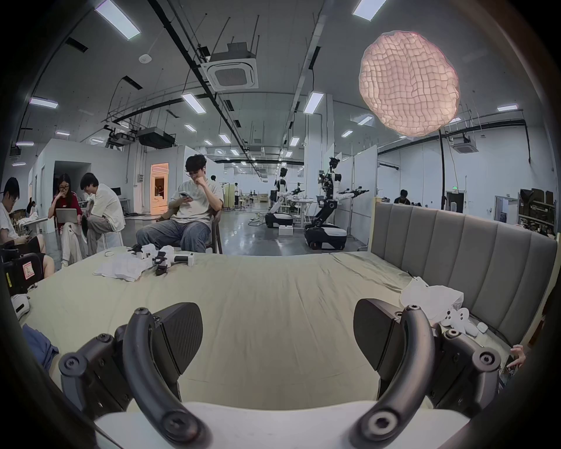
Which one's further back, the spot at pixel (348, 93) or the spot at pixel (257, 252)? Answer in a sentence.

Between the spot at pixel (257, 252) and the spot at pixel (348, 93), the one that lies farther from the camera is the spot at pixel (348, 93).

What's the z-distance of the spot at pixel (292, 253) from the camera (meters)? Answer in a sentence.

In camera coordinates, the spot at pixel (292, 253) has a depth of 2.48 m.

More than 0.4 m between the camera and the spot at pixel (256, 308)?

yes

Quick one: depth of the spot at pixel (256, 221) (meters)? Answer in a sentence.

From the viewpoint of this photo, the spot at pixel (256, 221) is 4.82 m away.

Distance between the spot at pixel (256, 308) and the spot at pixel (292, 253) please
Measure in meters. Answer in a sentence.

In the real scene, the spot at pixel (256, 308) and the spot at pixel (292, 253) are separated by 2.00 m, point to point.

